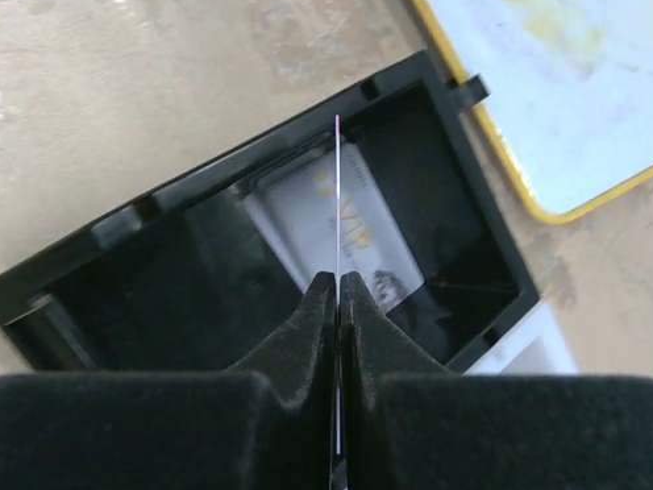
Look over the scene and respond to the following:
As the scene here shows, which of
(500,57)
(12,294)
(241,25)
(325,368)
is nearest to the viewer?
(325,368)

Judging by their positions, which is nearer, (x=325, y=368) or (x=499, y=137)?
(x=325, y=368)

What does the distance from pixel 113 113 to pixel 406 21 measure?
0.552ft

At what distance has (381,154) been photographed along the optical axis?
9.73 inches

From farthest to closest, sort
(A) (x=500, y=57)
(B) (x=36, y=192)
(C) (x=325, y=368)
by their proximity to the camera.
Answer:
(A) (x=500, y=57), (B) (x=36, y=192), (C) (x=325, y=368)

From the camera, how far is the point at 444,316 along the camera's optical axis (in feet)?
0.790

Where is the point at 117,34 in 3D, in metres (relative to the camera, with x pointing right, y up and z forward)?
(-0.091, 0.091, 0.222)

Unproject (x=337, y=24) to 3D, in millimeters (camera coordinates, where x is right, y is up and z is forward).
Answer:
(6, 117, 270)

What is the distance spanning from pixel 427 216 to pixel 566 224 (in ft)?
0.506

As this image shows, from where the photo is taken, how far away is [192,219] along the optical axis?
0.765ft

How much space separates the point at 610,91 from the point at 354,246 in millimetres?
166

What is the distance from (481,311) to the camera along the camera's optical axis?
22.6cm

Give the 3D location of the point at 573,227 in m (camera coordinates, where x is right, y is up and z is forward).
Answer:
(0.170, 0.012, 0.350)

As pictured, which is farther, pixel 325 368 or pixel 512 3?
pixel 512 3

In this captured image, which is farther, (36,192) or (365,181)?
(365,181)

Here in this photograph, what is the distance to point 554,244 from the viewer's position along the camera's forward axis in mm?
342

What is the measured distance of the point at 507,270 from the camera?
221 millimetres

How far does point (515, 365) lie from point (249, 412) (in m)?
0.208

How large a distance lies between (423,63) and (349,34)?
9.0cm

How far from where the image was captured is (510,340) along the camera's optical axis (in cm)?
21.7

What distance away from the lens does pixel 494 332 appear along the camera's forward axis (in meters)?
0.214

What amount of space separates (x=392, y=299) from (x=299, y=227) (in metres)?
0.064

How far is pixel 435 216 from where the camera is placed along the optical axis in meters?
0.241
